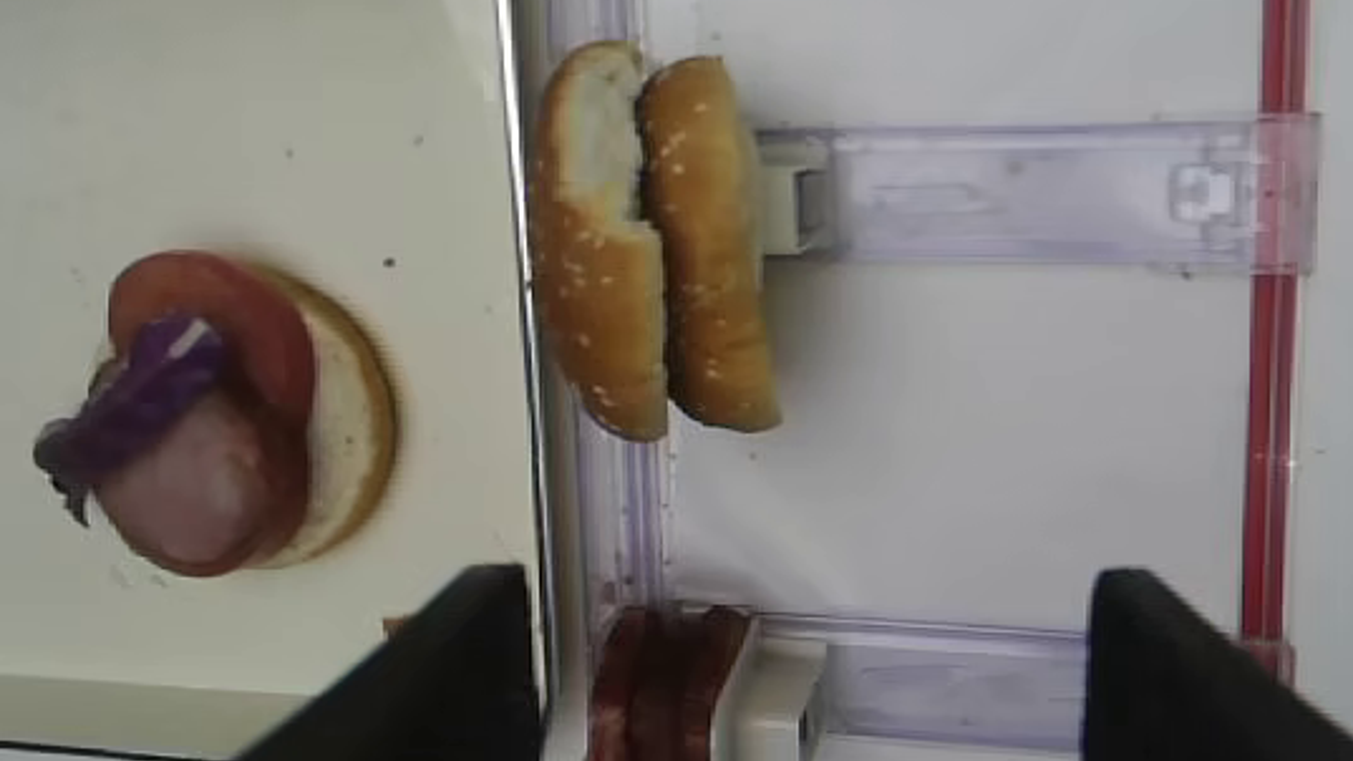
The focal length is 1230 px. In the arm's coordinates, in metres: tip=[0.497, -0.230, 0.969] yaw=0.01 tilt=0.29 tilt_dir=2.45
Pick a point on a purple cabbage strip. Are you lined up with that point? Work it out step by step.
Purple cabbage strip: pixel (177, 361)
Going straight down, the gripper lands at: (984, 307)
Gap right in the image: about -0.197 m
Gap up in the image: about -0.016 m
Image right, in the arm's axes = (cos(yaw), sin(yaw)) = (cos(0.01), sin(0.01)) = (1.000, 0.010)
Image up, in the arm's axes = (-sin(yaw), cos(yaw)) = (-0.010, 1.000)
Move = gap right * image right + gap up * image up = -0.197 * (1.000, 0.010) + (-0.016) * (-0.010, 1.000) = (-0.197, -0.018) m
Goal = tip + move = (0.497, -0.230) + (-0.197, -0.018) = (0.300, -0.248) m
Distance to move = sqrt((-0.197)^2 + (-0.018)^2) = 0.198 m
Lined up (within 0.02 m)? 0.198 >= 0.02, so no
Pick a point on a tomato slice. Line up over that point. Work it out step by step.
Tomato slice: pixel (215, 288)
Going straight down, the gripper lands at: (984, 307)
Gap right in the image: about -0.196 m
Gap up in the image: about 0.001 m
Image right, in the arm's axes = (cos(yaw), sin(yaw)) = (cos(0.01), sin(0.01)) = (1.000, 0.010)
Image up, in the arm's axes = (-sin(yaw), cos(yaw)) = (-0.010, 1.000)
Move = gap right * image right + gap up * image up = -0.196 * (1.000, 0.010) + 0.001 * (-0.010, 1.000) = (-0.196, -0.001) m
Goal = tip + move = (0.497, -0.230) + (-0.196, -0.001) = (0.301, -0.231) m
Distance to move = sqrt((-0.196)^2 + (-0.001)^2) = 0.196 m
Lined up already (within 0.02 m)? 0.196 >= 0.02, so no
